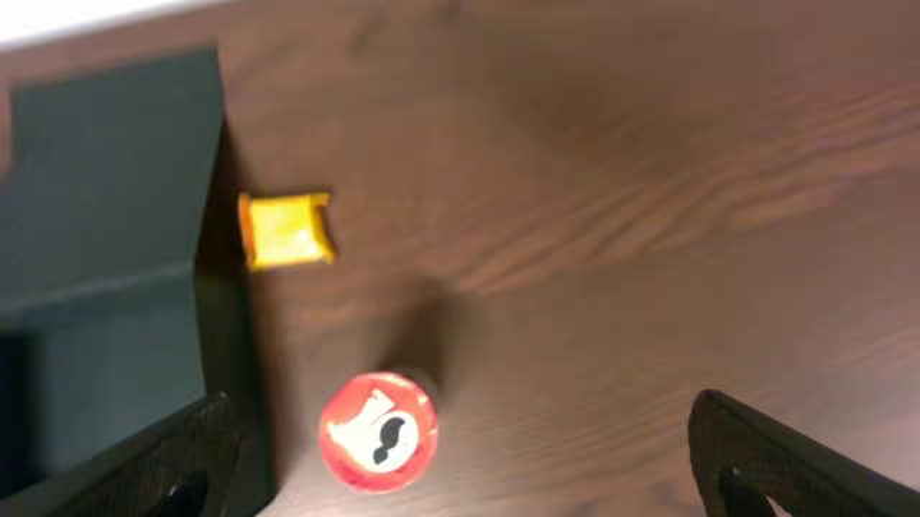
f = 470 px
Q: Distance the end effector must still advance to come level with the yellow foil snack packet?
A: Depth-wise, along the approach, the yellow foil snack packet lies in front of the fingers by 28.6 centimeters.
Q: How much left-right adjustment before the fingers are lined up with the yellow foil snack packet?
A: To line the gripper up with the yellow foil snack packet, it needs to move 14.5 centimeters to the left.
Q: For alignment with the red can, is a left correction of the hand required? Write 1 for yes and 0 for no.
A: 1
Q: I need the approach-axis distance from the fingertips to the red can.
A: The remaining forward travel before the fingers are even with the red can is 14.6 centimeters.
